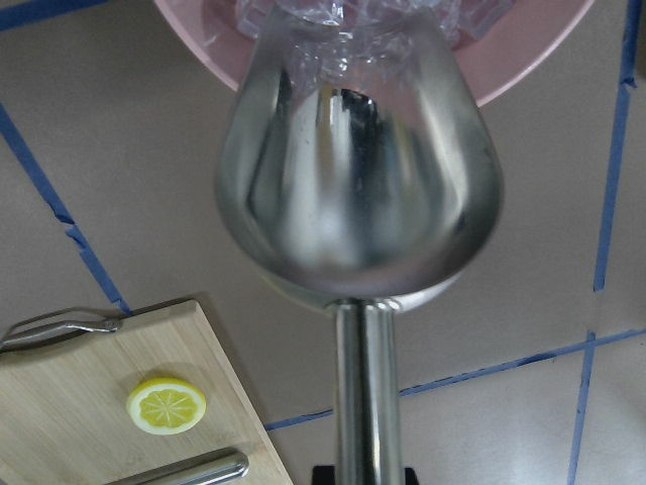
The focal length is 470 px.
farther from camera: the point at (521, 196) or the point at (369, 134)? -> the point at (521, 196)
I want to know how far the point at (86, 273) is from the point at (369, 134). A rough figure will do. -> approximately 287 millimeters
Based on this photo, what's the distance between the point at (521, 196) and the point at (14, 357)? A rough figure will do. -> approximately 417 millimeters
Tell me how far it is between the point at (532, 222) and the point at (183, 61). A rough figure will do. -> approximately 285 millimeters
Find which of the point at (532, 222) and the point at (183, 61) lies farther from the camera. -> the point at (532, 222)
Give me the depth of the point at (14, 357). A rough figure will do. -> approximately 369 millimeters
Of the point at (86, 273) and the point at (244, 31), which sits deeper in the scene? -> the point at (86, 273)
